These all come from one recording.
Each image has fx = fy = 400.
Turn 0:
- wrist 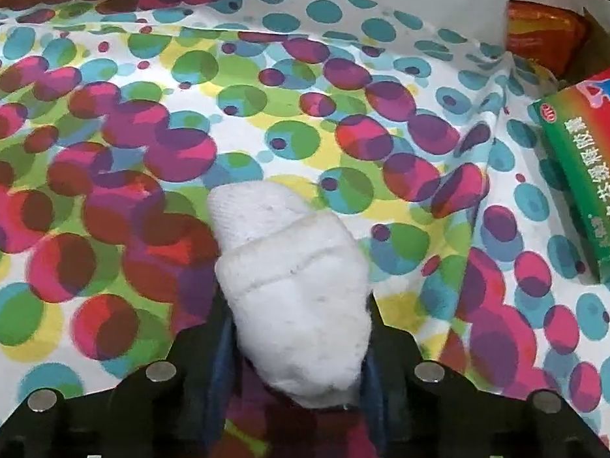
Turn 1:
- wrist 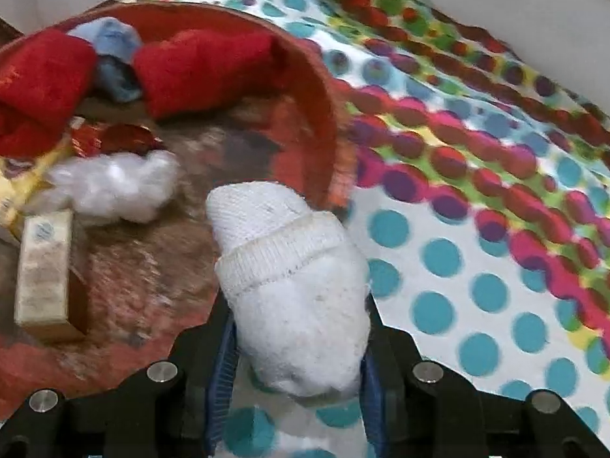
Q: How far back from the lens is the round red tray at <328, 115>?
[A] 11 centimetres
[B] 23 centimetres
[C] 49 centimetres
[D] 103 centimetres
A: [B]
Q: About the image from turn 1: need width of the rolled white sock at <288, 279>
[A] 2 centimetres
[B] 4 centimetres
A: [B]
